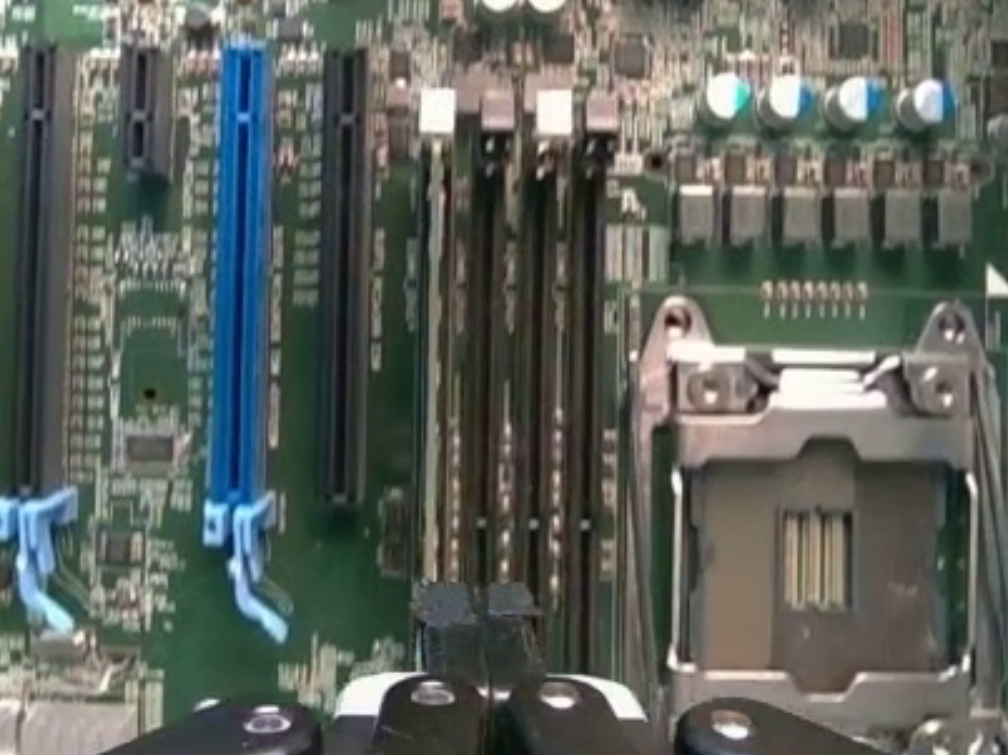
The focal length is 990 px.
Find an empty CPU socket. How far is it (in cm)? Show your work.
Location: (813, 545)
Edge pixels: (650, 515), (979, 515)
Apparent size = 979 - 650 = 329 px
Actual size ≈ 6.6 cm
Depth = focal length * actual size / apparent size = 990 * 6.6 / 329 = 19.9 cm
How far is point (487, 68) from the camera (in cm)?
20.5
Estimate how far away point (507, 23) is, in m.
0.206
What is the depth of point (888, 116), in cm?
20.4
